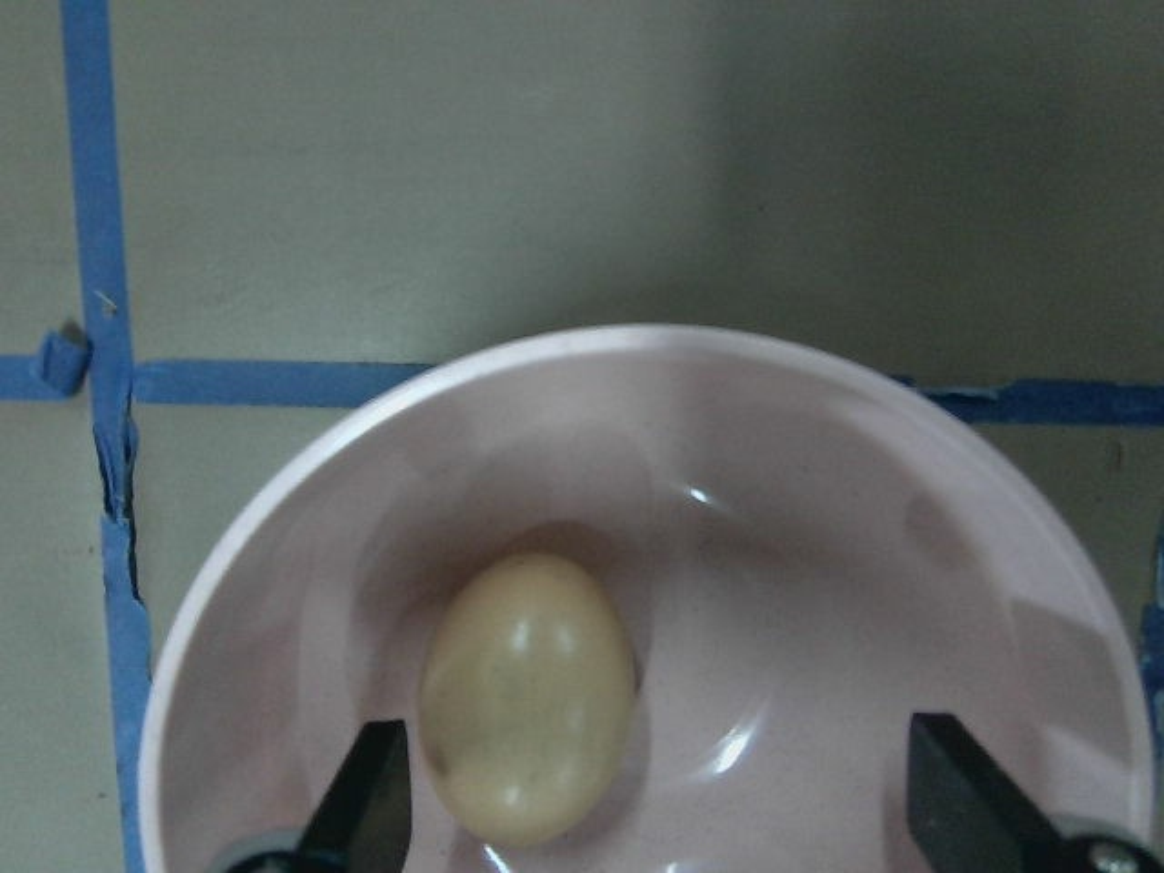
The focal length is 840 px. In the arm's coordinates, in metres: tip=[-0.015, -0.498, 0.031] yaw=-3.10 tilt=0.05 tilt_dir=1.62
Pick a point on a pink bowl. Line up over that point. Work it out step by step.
Pink bowl: at (826, 564)
Going straight down, the gripper lands at: (642, 677)
Offset right in the picture: about 0.037 m
Offset up in the picture: about 0.028 m
Picture right, in the arm's axes = (cos(yaw), sin(yaw)) = (cos(-3.10), sin(-3.10)) = (-0.999, -0.042)
Picture up, in the arm's axes = (-sin(yaw), cos(yaw)) = (0.042, -0.999)
Move = offset right * picture right + offset up * picture up = 0.037 * (-0.999, -0.042) + 0.028 * (0.042, -0.999) = (-0.036, -0.030) m
New position = tip + move = (-0.015, -0.498) + (-0.036, -0.030) = (-0.051, -0.528) m
Distance to move = sqrt((-0.036)^2 + (-0.030)^2) = 0.047 m
Lined up before moving (within 0.02 m)? 0.047 >= 0.02, so no
